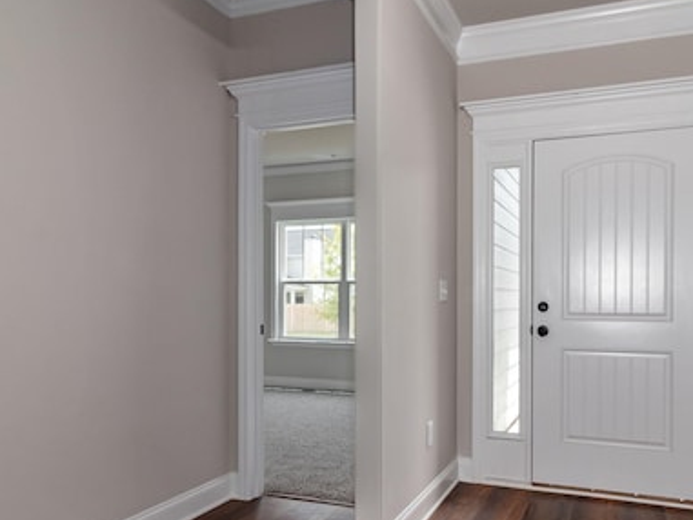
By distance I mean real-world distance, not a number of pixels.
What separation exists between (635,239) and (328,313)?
4.59 metres

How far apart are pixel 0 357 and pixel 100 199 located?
29.7 inches

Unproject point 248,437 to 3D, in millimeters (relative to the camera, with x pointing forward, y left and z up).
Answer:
(3252, 529, -978)

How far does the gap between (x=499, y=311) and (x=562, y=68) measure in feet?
4.63

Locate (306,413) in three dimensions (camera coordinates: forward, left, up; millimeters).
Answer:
(5607, 367, -1470)

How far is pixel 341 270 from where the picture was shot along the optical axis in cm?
723

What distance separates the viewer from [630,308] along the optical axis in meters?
3.08

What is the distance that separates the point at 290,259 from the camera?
297 inches

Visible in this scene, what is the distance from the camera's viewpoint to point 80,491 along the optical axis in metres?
2.39

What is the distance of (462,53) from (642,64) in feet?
3.30

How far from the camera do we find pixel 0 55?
2.23 metres

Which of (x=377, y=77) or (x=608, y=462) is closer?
(x=377, y=77)

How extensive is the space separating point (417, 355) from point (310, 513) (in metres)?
0.98

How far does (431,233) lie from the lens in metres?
3.09

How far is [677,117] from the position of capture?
9.99 ft

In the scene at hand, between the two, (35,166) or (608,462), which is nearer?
(35,166)

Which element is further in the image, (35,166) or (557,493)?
(557,493)

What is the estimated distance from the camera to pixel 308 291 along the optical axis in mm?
7405

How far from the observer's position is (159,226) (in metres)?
2.89

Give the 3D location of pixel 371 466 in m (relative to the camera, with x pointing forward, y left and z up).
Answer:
(2.37, -0.11, -0.85)

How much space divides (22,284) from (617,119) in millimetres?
2908
